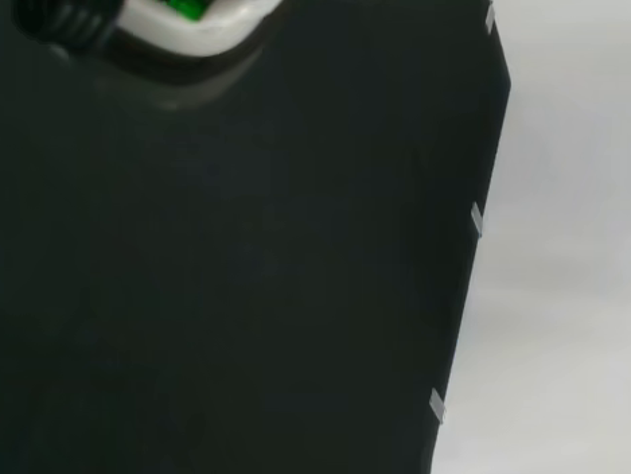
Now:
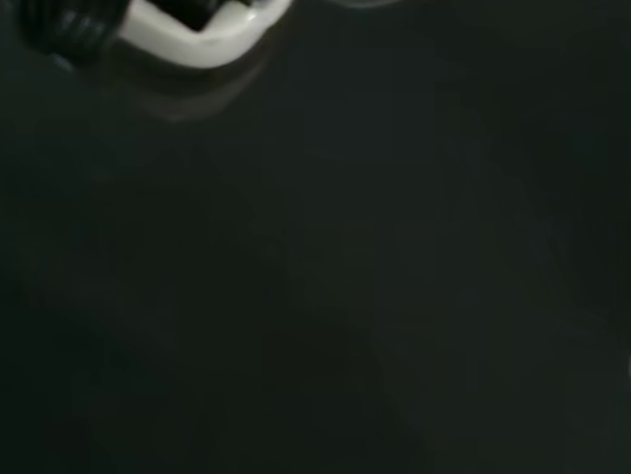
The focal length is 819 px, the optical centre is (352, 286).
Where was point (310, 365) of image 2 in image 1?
[152, 348]
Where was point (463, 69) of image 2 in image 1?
[345, 89]
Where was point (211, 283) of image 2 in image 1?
[73, 247]
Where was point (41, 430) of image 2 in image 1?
out of view
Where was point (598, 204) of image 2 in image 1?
[432, 242]
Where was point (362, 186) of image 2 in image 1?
[235, 180]
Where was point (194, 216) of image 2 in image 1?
[70, 175]
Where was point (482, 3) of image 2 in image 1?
[373, 31]
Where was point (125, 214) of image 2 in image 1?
[1, 158]
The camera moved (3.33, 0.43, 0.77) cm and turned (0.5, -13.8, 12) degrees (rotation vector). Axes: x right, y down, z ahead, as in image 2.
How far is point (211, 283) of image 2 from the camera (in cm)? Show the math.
Match in image 1: (73, 247)
Lens distortion: small
With the camera's turn undone = (73, 247) rotated by (-0.5, 13.8, -12) degrees = (278, 292)
Parallax in x = 278 - 211 = 67 px
Pixels from centre = 278 - 352 = -74 px
Depth = (focal length * move right - pixels from centre * move ahead) / parallax = (819 * 3.33 - (-74) * 0.77) / 67 = (2727.27 - (-56.98)) / 67 = 2784.25 / 67 = 41.6 cm
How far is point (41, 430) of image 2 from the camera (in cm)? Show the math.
Match in image 1: out of view, so can't triangulate
Depth: about 32.7 cm
